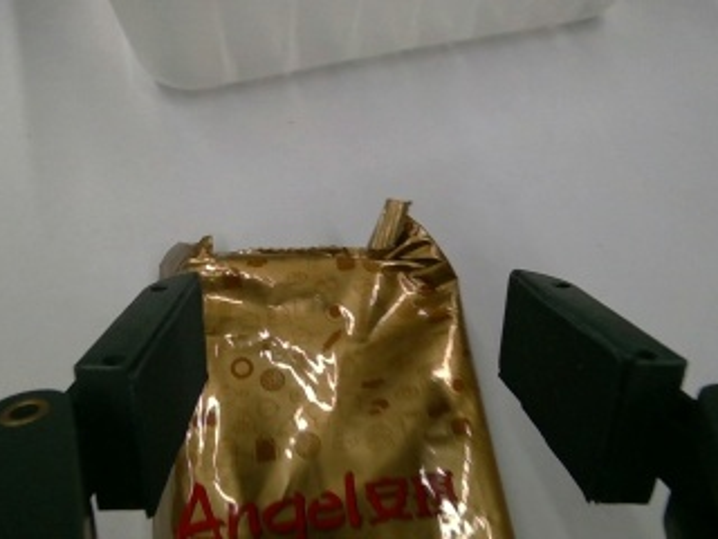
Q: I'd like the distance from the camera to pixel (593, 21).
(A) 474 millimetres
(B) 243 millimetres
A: (B) 243 millimetres
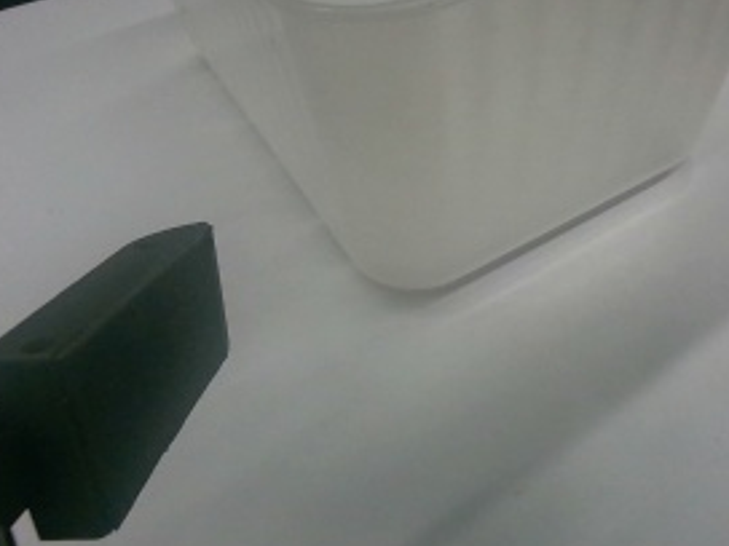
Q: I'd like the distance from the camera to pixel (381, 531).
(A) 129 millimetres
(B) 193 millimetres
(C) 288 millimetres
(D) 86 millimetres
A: (A) 129 millimetres
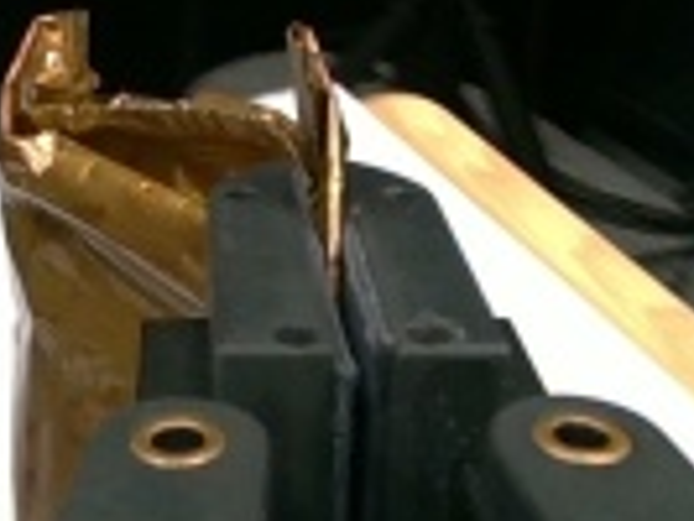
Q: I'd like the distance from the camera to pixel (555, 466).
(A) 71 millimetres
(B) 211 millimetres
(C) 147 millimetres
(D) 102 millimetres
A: (A) 71 millimetres
